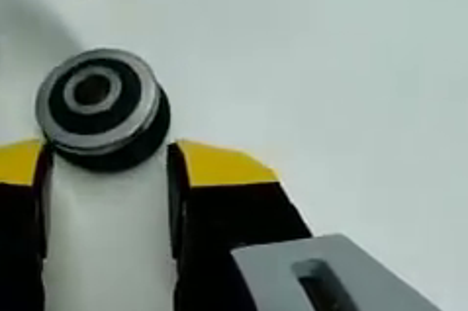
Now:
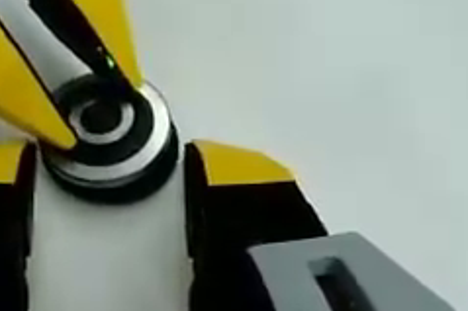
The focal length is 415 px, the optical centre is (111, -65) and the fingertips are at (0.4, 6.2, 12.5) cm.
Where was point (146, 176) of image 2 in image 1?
[134, 142]
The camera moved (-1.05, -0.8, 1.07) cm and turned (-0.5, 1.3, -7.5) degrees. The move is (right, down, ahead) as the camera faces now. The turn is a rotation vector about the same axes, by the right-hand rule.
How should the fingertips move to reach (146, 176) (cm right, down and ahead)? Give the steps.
Match in image 1: (134, 142)
Lens distortion: too large to triangulate
Depth by eye ~ 10.8 cm
Right of the camera ~ 1.0 cm
Down from the camera ~ 7.2 cm
From the fingertips = (right, down, depth) - fingertips = (1.0, 7.2, 10.8) - (0.4, 6.2, 12.5) = (0.6, 1.0, -1.7) cm
If I closed now, would that point be between the fingertips? yes
